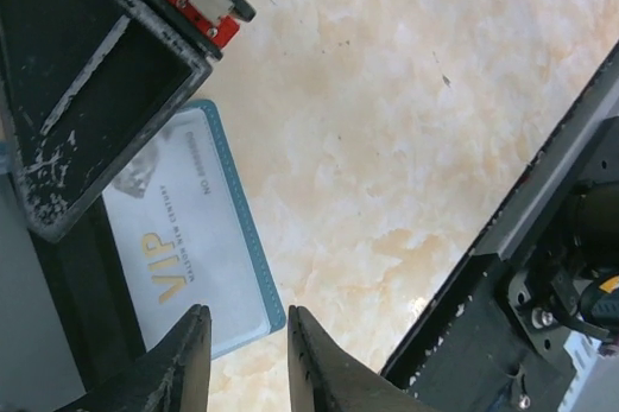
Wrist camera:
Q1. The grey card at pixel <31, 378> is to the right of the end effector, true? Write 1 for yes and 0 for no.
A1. 0

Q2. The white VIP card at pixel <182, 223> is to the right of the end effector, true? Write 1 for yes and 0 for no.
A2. 0

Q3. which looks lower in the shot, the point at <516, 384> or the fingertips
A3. the point at <516, 384>

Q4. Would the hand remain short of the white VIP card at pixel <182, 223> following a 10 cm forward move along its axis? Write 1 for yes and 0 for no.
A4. 0

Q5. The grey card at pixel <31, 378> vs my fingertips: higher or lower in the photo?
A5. lower

